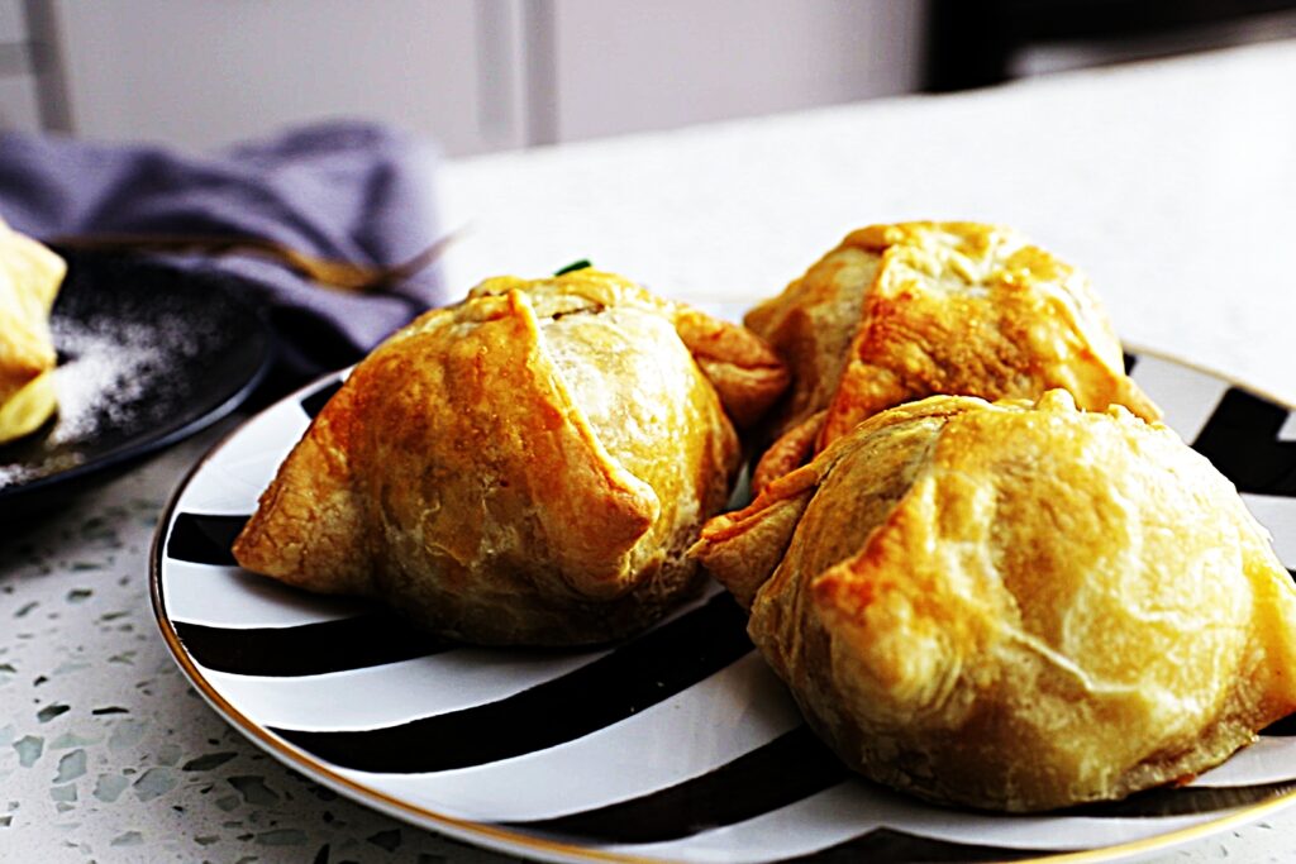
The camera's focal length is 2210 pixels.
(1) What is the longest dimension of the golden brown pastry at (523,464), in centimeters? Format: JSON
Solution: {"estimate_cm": 10.5}
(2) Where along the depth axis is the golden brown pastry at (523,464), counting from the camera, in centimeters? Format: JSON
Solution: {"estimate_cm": 39.1}
